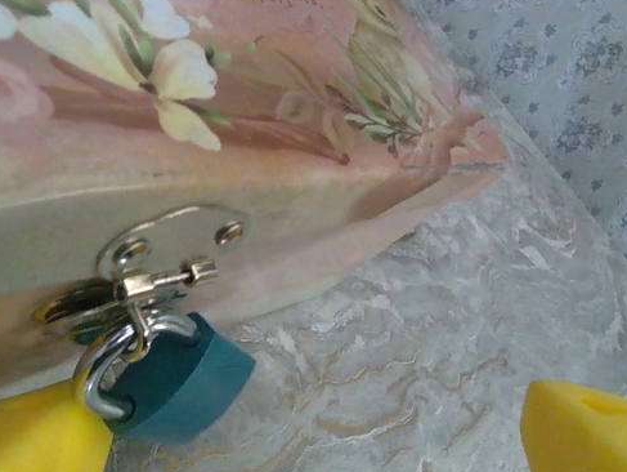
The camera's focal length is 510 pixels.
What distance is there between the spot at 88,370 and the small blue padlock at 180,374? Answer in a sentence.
My estimate is 1.6 cm.
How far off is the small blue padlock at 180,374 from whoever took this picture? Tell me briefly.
8.9 cm from the camera.
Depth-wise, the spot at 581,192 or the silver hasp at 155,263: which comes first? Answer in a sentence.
It's the silver hasp at 155,263.
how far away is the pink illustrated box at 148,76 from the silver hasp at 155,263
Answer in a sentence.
I get 2.6 cm.
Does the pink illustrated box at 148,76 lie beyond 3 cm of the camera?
Yep.
